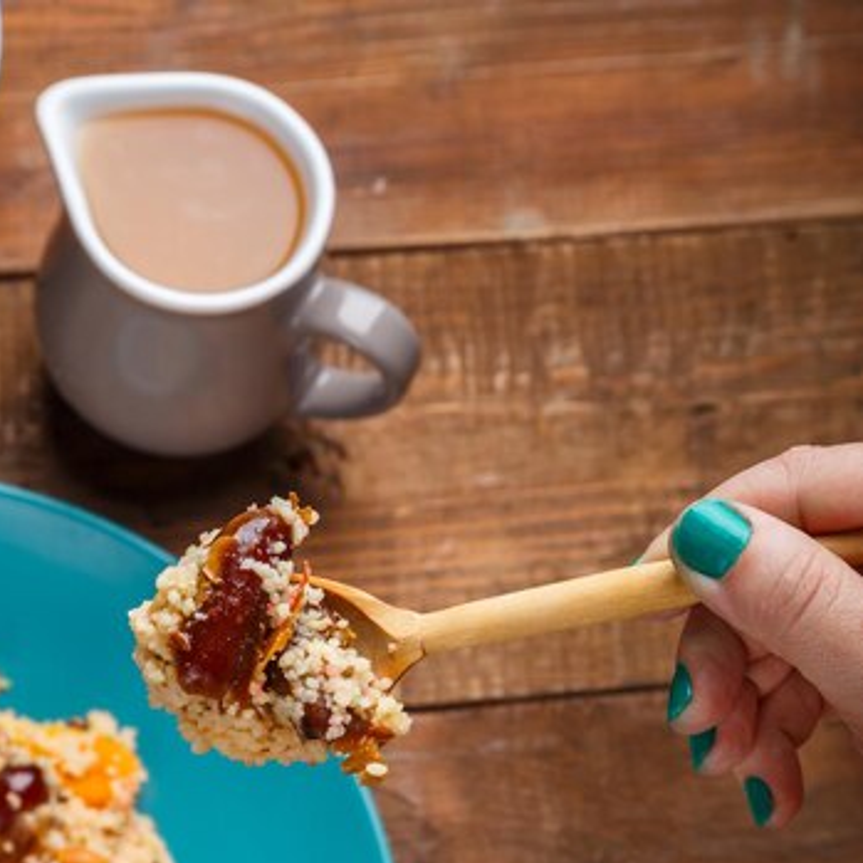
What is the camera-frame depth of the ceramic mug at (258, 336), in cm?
82.4
